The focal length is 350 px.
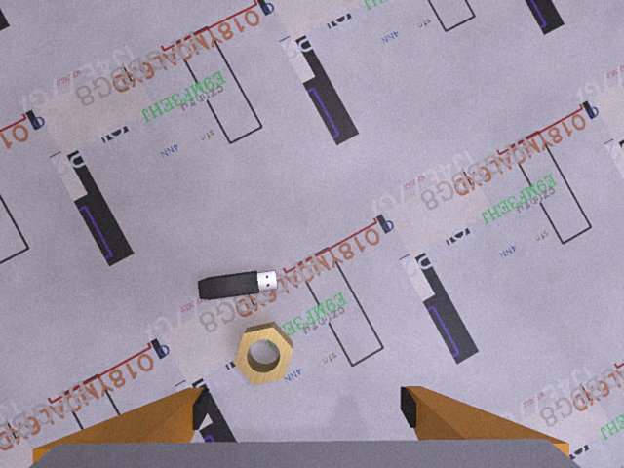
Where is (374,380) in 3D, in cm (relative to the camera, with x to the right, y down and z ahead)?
(4.2, 9.8, 23.6)

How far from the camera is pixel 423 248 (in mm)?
241

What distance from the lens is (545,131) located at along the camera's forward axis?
249 millimetres

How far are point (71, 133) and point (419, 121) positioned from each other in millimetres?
233

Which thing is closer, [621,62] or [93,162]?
[93,162]

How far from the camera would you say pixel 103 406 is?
0.226m

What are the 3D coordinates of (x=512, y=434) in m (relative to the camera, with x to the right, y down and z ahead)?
(0.054, 0.054, 0.096)

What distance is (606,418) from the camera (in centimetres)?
24.4

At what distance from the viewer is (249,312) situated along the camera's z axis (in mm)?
233

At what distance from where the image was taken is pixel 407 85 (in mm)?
244

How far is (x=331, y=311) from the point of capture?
23.6cm

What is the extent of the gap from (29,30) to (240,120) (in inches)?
5.86

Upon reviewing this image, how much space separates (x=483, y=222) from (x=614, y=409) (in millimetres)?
159

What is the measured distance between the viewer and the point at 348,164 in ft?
0.788

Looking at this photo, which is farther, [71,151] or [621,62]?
[621,62]

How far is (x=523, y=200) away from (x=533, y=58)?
0.335ft
